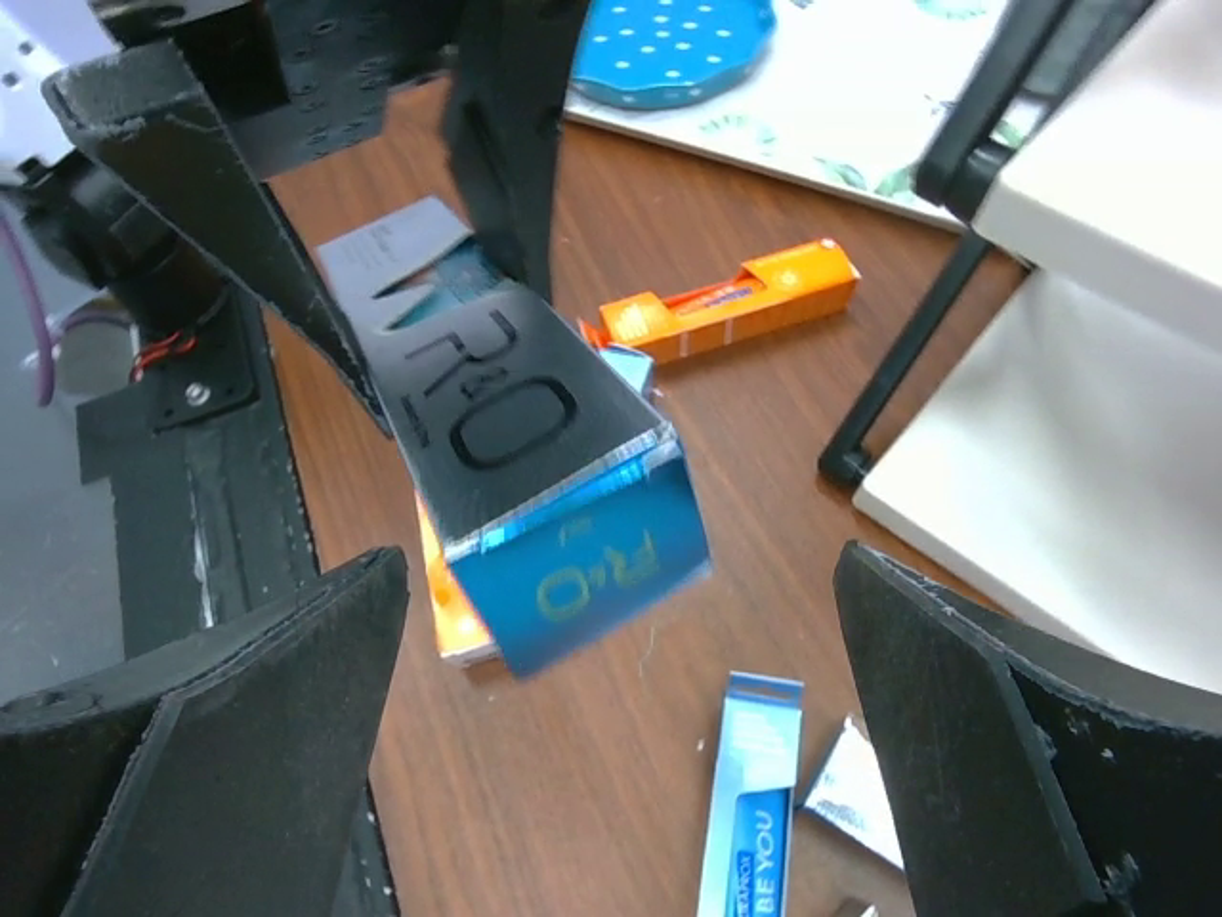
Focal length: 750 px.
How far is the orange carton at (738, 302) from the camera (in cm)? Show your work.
Real span ≈ 16.1 cm
Edge pixels: (608, 341), (854, 268)
Span in pixels = √((854 − 608)² + (341 − 268)²) = 257 px
Distance from the camera = focal length × real span / span in pixels = 750 × 16.1 / 257 = 47.0 cm
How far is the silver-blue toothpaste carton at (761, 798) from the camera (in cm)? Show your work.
Real span ≈ 3.6 cm
Edge pixels: (713, 793), (790, 801)
Span in pixels = √((790 − 713)² + (801 − 793)²) = 77 px
Distance from the camera = focal length × real span / span in pixels = 750 × 3.6 / 77 = 35.1 cm
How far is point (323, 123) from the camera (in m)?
0.183
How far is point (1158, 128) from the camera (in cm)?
23.5
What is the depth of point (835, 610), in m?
0.403
